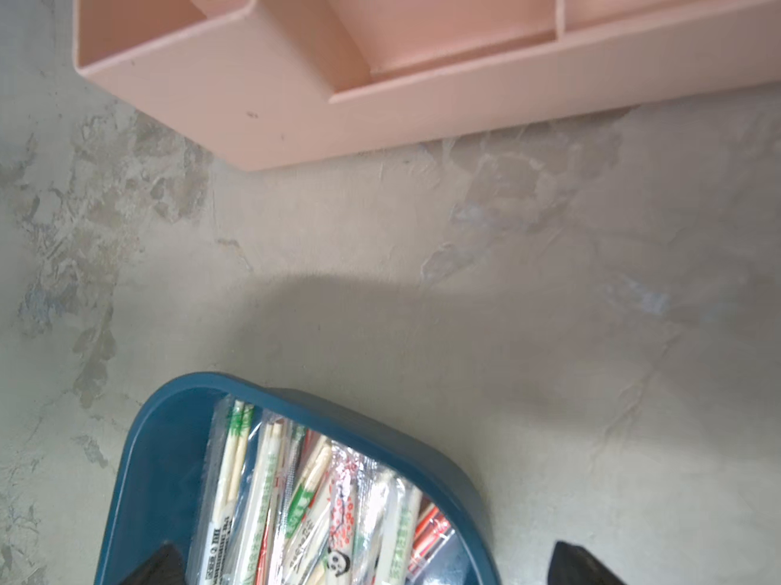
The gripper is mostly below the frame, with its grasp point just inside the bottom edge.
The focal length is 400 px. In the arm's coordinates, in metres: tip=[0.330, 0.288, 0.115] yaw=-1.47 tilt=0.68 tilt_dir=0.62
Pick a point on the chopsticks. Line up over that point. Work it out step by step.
Chopsticks: pixel (301, 553)
Where the gripper would land: (450, 494)
Offset right in the picture ≈ -0.071 m
Offset up in the picture ≈ -0.030 m
Picture right, in the arm's axes = (cos(yaw), sin(yaw)) = (cos(-1.47), sin(-1.47)) = (0.101, -0.995)
Picture up, in the arm's axes = (-sin(yaw), cos(yaw)) = (0.995, 0.101)
Move = offset right × picture right + offset up × picture up = -0.071 × (0.101, -0.995) + (-0.030) × (0.995, 0.101) = (-0.037, 0.068) m
Goal = tip + move = (0.330, 0.288) + (-0.037, 0.068) = (0.293, 0.356) m
Length of the move = √((-0.037)² + 0.068²) = 0.077 m
Lined up before the move (within 0.02 m)? 0.077 ≥ 0.02, so no
